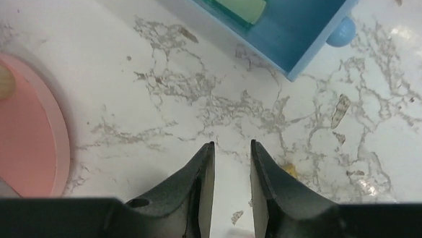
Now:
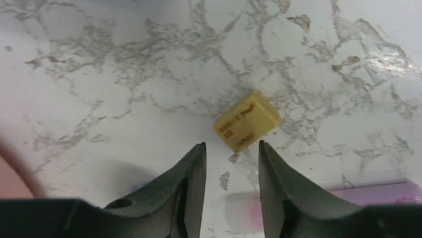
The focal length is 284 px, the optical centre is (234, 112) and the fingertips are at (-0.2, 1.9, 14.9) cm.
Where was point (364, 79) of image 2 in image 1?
[362, 187]
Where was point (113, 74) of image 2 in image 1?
[198, 111]
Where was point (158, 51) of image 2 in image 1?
[240, 112]
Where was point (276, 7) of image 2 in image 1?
[329, 123]
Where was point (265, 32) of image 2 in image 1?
[315, 133]
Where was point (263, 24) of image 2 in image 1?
[317, 128]
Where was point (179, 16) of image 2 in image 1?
[267, 99]
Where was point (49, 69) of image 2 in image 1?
[151, 85]
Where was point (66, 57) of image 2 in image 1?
[169, 84]
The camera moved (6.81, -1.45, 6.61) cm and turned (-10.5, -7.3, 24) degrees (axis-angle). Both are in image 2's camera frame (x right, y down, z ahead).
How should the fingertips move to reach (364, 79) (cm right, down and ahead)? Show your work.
In image 1: (362, 187)
Lens distortion: small
Without the rotation = (362, 187) rotated by (10.5, 7.3, -24) degrees = (416, 69)
Shift in x = 416 − 364 = 52 px
Pixels from centre = 416 − 234 = 182 px
Depth = (focal length × move right − pixels from centre × move ahead) / shift = (284 × 6.81 − 182 × 6.61) / 52 = (1934.04 − 1203.02) / 52 = 731.02 / 52 = 14.1 cm
Right of the camera = (x − centre x) × depth / focal length = (364 − 234) × 14.1 / 284 = 6.5 cm
Down from the camera = (y − centre y) × depth / focal length = (79 − 112) × 14.1 / 284 = -1.6 cm
From the fingertips = (right, down, depth) − fingertips = (6.5, -1.6, 14.1) − (-0.2, 1.9, 14.9) = (6.7, -3.5, -0.8) cm
Would the fingertips close on that exact spot? no
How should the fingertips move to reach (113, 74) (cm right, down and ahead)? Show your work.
In image 1: (198, 111)
Lens distortion: small
Without the rotation = (198, 111) rotated by (10.5, 7.3, -24) degrees = (225, 67)
Shift in x = 225 − 113 = 112 px
Pixels from centre = 225 − 234 = -9 px
Depth = (focal length × move right − pixels from centre × move ahead) / shift = (284 × 6.81 − (-9) × 6.61) / 112 = (1934.04 − (-59.49)) / 112 = 1993.53 / 112 = 17.8 cm
Right of the camera = (x − centre x) × depth / focal length = (113 − 234) × 17.8 / 284 = -7.6 cm
Down from the camera = (y − centre y) × depth / focal length = (74 − 112) × 17.8 / 284 = -2.4 cm
From the fingertips = (right, down, depth) − fingertips = (-7.6, -2.4, 17.8) − (-0.2, 1.9, 14.9) = (-7.4, -4.3, 2.9) cm
Would the fingertips close on that exact spot? no
